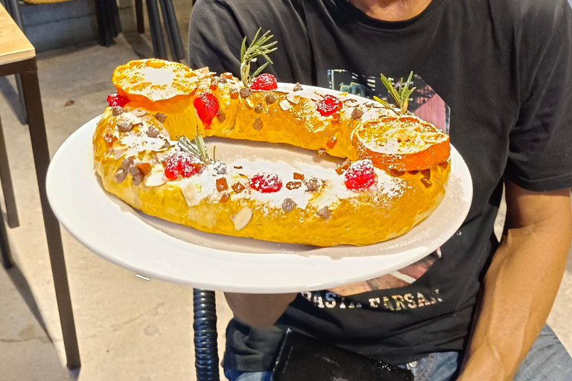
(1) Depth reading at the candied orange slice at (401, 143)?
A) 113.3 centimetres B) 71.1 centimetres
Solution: B)
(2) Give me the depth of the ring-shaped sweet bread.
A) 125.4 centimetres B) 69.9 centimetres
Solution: B)
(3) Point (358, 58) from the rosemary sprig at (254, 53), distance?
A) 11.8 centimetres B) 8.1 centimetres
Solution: A)
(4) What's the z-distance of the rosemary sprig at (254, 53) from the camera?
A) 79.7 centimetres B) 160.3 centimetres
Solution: A)
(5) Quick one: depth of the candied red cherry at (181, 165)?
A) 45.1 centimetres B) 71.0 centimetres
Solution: B)
